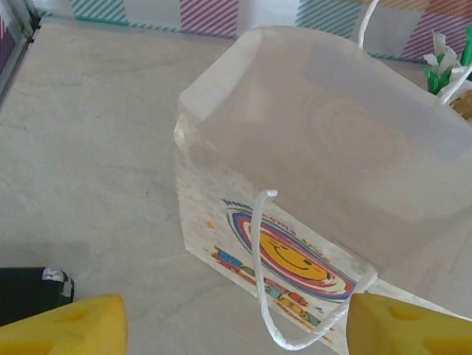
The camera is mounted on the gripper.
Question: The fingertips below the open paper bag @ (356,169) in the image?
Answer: Yes.

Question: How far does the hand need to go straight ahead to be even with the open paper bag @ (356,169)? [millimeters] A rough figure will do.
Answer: 272 millimetres.

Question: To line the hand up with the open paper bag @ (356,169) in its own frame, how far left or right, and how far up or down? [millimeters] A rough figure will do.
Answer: You'd move 113 millimetres to the right and 104 millimetres down.

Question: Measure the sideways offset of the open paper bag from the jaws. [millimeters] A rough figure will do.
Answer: 113 millimetres to the right or so.

